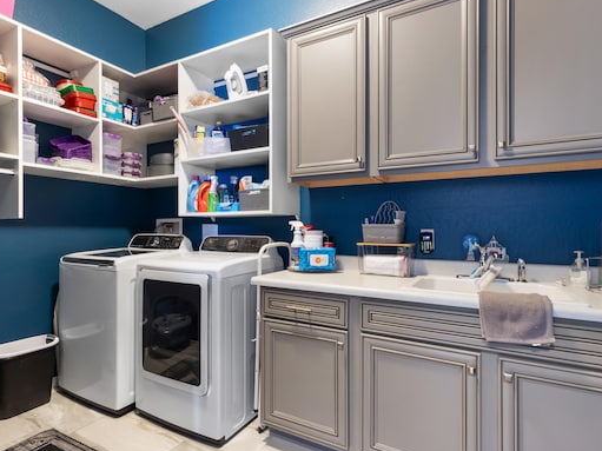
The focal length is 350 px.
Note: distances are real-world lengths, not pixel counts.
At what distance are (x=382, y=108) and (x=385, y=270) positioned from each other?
875 mm

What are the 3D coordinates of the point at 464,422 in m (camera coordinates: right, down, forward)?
(0.66, 0.79, 1.42)

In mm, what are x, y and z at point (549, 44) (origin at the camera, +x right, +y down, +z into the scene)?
(1054, -770, 1569)

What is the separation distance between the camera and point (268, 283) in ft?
6.01

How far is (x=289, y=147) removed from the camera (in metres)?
2.16

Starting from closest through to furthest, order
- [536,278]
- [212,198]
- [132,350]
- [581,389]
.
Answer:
[581,389]
[536,278]
[132,350]
[212,198]

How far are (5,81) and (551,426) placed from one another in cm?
324

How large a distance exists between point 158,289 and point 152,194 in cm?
147

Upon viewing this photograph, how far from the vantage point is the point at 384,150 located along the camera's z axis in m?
1.91

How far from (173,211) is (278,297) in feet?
5.45

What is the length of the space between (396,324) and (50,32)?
3.04 meters

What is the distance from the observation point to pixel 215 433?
5.95 feet

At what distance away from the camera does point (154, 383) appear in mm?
2022

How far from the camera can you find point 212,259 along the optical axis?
2.13m

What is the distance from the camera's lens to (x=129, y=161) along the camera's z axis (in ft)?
9.10

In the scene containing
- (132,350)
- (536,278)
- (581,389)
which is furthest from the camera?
(132,350)

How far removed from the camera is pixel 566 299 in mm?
1455

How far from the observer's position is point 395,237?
6.61 feet

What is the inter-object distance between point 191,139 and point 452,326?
2.11 metres

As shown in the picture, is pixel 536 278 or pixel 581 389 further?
pixel 536 278

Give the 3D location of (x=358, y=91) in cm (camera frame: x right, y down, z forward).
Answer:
(31, -73, 195)

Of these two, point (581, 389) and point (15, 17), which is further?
point (15, 17)
